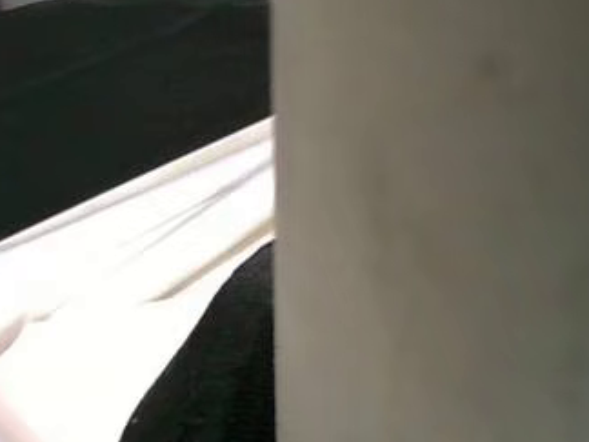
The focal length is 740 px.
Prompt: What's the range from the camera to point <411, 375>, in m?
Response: 0.06

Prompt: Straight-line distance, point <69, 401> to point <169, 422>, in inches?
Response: 12

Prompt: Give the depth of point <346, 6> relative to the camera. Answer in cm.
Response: 5

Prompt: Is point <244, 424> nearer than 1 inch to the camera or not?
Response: Nope

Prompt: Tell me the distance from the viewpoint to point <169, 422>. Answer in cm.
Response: 7

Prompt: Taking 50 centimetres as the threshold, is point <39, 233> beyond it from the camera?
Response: Nope

